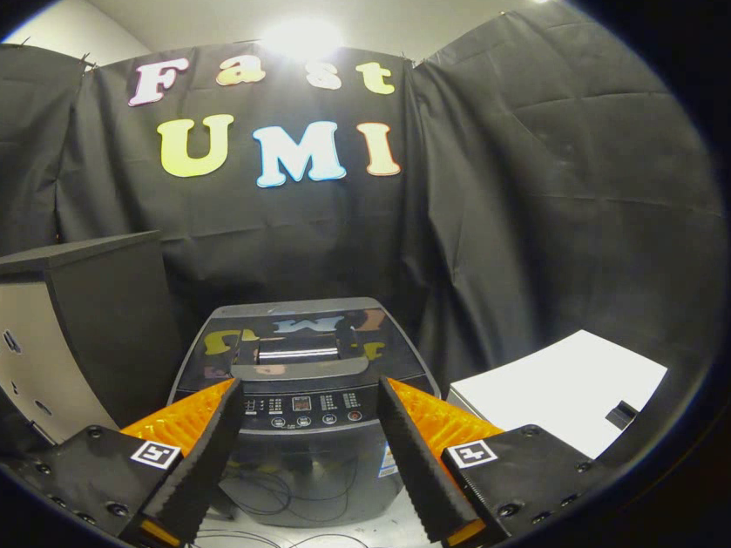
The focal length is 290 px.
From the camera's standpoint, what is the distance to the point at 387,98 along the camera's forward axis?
1.145 meters

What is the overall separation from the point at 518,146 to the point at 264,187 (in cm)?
94.4

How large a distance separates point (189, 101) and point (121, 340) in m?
1.172

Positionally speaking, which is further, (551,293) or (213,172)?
(213,172)

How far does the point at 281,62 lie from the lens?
935mm

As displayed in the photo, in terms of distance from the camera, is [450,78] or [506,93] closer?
[506,93]

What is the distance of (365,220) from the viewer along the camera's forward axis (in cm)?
114.4

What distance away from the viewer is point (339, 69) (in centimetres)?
104.2

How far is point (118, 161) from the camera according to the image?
0.710m

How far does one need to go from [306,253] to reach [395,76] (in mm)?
1180

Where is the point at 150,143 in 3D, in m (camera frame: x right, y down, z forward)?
(-0.821, -0.608, 0.773)

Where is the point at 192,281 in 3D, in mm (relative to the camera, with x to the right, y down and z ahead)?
(-640, 36, 923)

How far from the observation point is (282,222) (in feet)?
3.389

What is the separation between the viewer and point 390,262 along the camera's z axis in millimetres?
1221

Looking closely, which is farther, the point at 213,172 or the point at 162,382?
the point at 213,172

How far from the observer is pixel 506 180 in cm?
84.9

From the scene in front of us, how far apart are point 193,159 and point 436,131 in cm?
104.3
